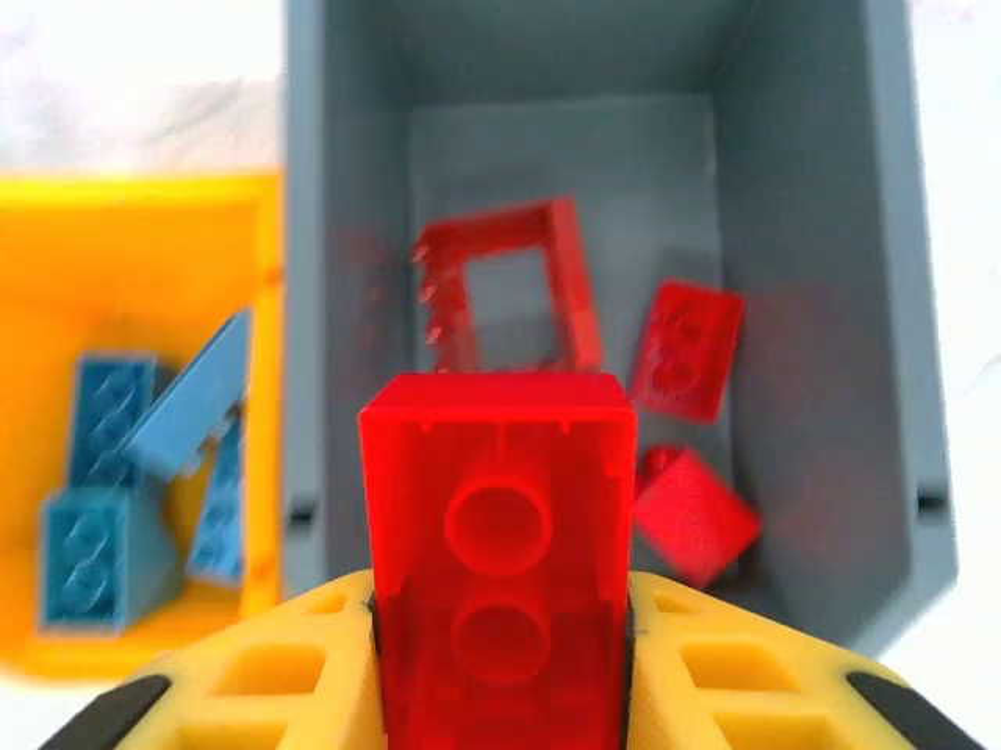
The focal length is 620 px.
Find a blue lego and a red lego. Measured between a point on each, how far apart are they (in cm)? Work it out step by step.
Blue lego: pixel (196, 402), depth ≈ 22.1 cm
Red lego: pixel (498, 472), depth ≈ 7.0 cm
Gap in the image plane ≈ 10.8 cm
Depth gap = 22.1 - 7.0 = 15.1 cm
Total distance = √(gap in the image plane² + depth gap²) = √(10.8² + 15.1²) = 18.6 cm
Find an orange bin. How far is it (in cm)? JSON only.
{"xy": [113, 264], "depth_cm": 23.5}
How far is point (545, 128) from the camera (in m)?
0.262
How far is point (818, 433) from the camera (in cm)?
17.6
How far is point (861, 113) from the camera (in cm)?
15.1
